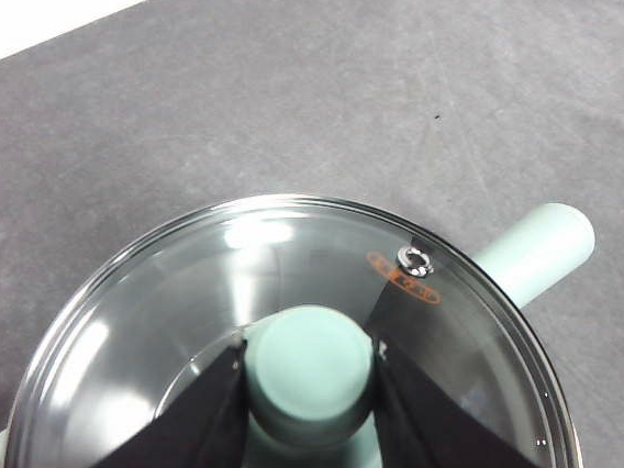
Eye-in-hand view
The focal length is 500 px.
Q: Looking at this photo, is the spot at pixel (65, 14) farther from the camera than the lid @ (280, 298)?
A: Yep.
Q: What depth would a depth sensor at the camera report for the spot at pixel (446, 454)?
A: 7.4 cm.
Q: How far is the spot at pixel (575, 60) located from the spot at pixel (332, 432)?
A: 50.7 cm.
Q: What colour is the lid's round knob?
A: pale mint green
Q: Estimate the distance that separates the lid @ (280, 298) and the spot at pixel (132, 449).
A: 10.9 cm.
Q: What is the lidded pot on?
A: a grey surface
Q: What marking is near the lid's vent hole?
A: an orange oval printed mark
